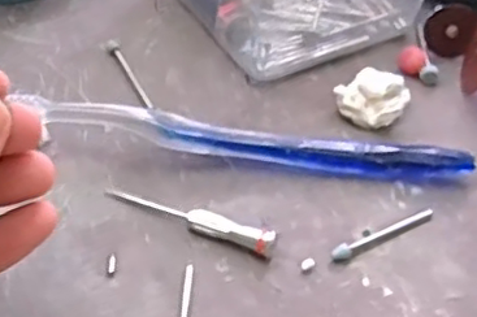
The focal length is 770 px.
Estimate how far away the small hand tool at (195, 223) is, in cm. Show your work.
Edges: (107, 191), (273, 246)
Real span parallel to the image plane ≈ 5.8 cm
Span in pixels = sqrt((273 - 107)^2 + (246 - 191)^2) = 175 px
Distance from the camera = focal length * real span / span in pixels = 770 * 5.8 / 175 = 25.5 cm
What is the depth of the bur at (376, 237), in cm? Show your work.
Edges: (331, 258), (432, 209)
Real span parallel to the image plane ≈ 3.8 cm
Span in pixels = sqrt((432 - 331)^2 + (258 - 209)^2) = 112 px
Distance from the camera = focal length * real span / span in pixels = 770 * 3.8 / 112 = 26.1 cm
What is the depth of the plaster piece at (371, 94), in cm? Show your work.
Edges: (335, 97), (411, 97)
Real span parallel to the image plane ≈ 2.9 cm
Span in pixels = 411 - 335 = 76 px
Distance from the camera = focal length * real span / span in pixels = 770 * 2.9 / 76 = 29.4 cm
